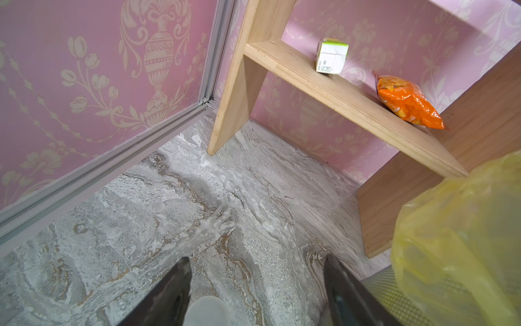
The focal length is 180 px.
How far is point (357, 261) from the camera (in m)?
0.356
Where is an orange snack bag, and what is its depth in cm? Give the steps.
Location: (400, 94)
Opposite edges: (381, 76), (436, 128)
Size in pixels = √((436 - 381)² + (128 - 76)²) = 76 px
True size ≈ 13.5 cm
Distance = focal length × true size / size in pixels = 180 × 13.5 / 76 = 32.0 cm
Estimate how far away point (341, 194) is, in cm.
48.9
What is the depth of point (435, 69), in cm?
41.2
